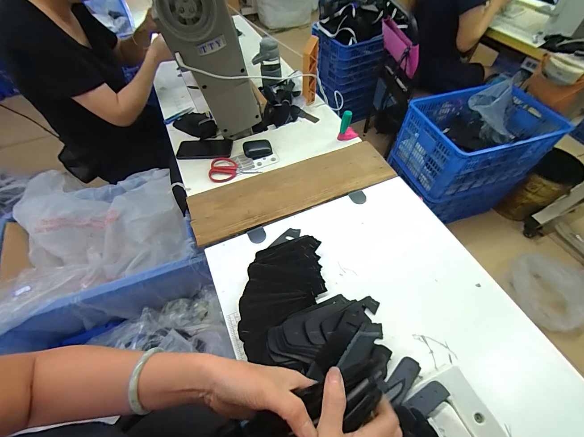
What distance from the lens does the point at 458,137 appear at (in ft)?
5.379

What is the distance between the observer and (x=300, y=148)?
0.840m

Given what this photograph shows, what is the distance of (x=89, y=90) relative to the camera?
861mm

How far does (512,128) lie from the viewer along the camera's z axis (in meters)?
1.531

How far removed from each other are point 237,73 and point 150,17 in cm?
60.0

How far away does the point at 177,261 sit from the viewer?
83.4cm

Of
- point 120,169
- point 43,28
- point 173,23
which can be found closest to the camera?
point 173,23

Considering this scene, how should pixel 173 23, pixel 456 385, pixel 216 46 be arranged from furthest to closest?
1. pixel 216 46
2. pixel 173 23
3. pixel 456 385

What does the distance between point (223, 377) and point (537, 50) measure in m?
1.942

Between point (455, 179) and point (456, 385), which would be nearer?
point (456, 385)

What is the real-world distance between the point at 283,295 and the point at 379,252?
24.9 cm

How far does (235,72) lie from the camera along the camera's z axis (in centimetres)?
69.8

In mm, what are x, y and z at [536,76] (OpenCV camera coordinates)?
(1265, -735, 1367)

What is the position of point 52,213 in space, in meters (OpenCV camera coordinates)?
(-0.826, -0.018, 0.910)

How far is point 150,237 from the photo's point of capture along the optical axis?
2.871 feet

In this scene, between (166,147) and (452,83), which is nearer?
(166,147)

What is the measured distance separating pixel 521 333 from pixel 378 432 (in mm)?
480

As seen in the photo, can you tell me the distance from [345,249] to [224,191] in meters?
0.358

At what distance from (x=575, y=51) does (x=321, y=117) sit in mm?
1293

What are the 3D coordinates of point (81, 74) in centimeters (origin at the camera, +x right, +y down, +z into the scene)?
(-68.4, -46.9, 85.6)

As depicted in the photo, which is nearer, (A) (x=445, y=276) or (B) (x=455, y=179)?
(A) (x=445, y=276)

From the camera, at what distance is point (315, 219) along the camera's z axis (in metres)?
0.670

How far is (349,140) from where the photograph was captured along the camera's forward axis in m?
0.858
